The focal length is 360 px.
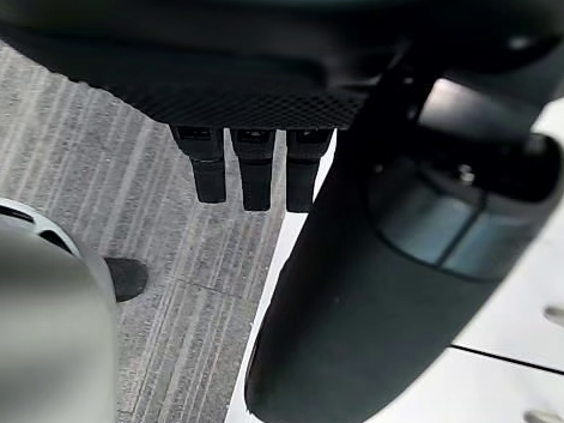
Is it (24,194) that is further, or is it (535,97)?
(24,194)

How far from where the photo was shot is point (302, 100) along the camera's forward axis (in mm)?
71

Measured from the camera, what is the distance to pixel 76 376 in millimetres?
159

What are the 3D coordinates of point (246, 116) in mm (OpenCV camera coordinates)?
(-8, -22, 84)

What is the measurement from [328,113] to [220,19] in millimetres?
35

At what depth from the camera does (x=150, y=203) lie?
1.945 feet

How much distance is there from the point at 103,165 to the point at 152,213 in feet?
0.343

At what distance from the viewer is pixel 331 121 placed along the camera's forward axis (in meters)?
0.083

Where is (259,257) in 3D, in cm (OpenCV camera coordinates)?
(-4.3, 8.6, 66.5)

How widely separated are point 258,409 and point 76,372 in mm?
124

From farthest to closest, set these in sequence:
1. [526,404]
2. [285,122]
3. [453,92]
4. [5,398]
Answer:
[526,404], [5,398], [285,122], [453,92]

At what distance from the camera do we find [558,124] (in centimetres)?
27.8

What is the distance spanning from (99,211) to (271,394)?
0.563 meters

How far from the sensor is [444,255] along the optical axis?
0.047m

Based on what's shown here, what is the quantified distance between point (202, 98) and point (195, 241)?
0.566 meters

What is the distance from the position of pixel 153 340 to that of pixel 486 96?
0.609 metres

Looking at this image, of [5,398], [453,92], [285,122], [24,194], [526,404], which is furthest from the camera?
[24,194]

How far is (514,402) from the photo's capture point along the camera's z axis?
0.227m

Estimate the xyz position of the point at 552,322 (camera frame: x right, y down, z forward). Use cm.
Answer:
(17.4, 7.2, 22.7)

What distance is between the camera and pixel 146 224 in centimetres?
58.6

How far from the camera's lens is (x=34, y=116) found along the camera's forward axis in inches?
21.21

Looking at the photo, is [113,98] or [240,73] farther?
[113,98]

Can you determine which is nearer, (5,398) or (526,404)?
(5,398)
